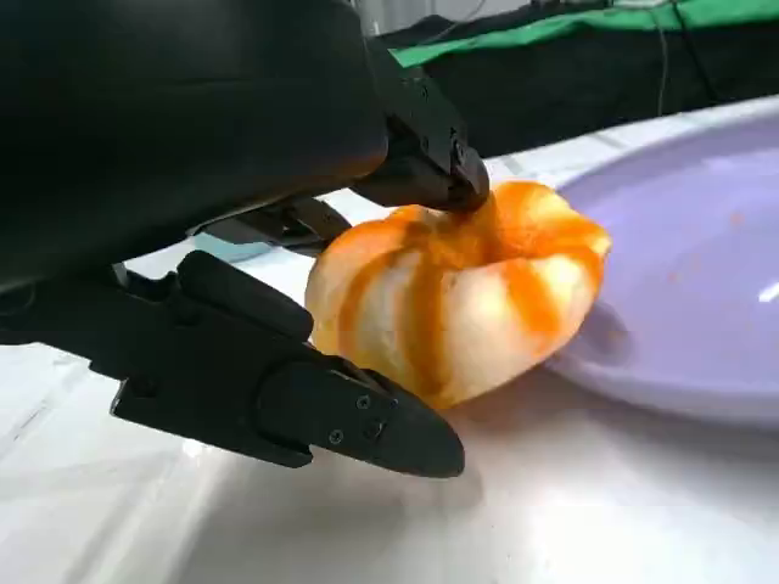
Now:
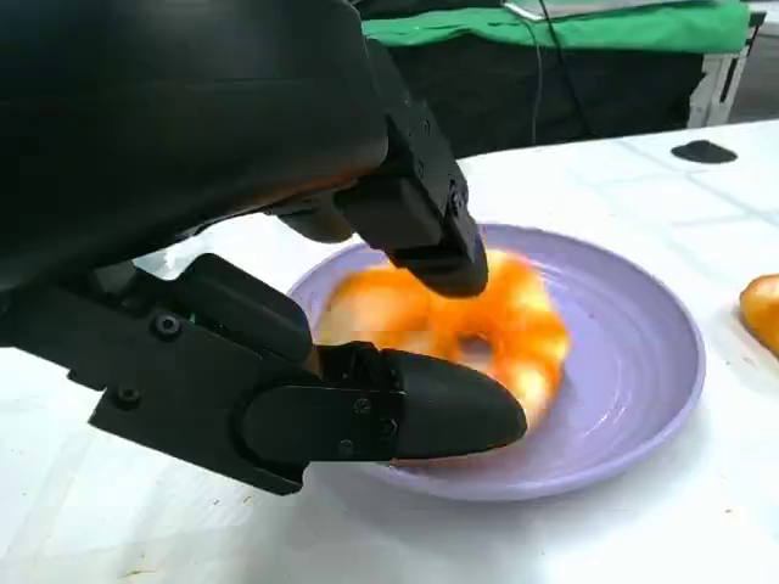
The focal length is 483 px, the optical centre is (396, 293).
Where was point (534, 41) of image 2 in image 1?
[657, 25]
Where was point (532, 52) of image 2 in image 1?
[654, 36]
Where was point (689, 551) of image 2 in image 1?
out of view
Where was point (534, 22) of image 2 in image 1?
[656, 6]
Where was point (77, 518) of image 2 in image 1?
hidden
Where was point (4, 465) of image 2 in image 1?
hidden
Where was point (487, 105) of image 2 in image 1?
[606, 96]
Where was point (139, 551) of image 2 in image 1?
hidden
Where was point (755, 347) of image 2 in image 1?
out of view
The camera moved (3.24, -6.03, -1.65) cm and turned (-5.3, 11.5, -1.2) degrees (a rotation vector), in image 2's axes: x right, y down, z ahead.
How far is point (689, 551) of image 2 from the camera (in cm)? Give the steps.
In image 1: out of view, so can't triangulate
Depth: about 15.1 cm
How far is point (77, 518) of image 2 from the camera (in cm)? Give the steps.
In image 1: hidden, so can't triangulate
Depth: about 17.7 cm
